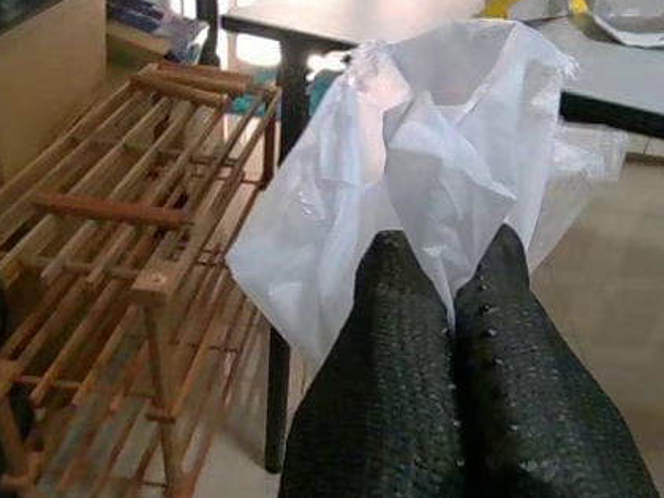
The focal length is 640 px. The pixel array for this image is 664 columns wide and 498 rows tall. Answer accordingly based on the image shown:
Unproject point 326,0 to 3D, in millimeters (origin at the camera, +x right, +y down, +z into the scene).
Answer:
(-6, -259, 652)

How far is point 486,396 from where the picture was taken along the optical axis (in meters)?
0.06

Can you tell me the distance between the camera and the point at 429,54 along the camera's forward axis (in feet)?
0.45

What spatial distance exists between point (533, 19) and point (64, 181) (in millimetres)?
578

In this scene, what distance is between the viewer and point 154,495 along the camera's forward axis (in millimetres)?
933

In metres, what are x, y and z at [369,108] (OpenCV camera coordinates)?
(0.008, -0.029, 0.130)

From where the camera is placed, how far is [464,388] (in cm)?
6.4

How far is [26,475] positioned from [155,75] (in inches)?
22.70

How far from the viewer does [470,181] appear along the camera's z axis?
85 millimetres

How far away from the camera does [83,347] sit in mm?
872

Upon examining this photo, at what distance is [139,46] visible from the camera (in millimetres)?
1117

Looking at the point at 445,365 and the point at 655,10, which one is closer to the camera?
the point at 445,365

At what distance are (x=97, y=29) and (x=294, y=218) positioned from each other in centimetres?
101.2

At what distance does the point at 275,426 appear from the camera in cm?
90.8

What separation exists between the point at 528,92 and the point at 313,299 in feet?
0.18

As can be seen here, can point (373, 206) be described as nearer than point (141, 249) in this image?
Yes

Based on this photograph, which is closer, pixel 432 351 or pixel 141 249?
pixel 432 351

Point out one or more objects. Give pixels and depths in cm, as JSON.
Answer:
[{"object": "crumpled white bag", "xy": [416, 162], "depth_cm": 8.9}]
